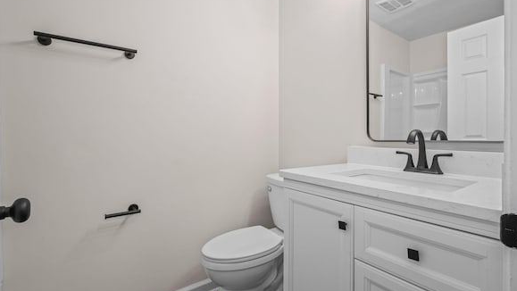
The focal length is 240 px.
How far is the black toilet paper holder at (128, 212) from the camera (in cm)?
132.7
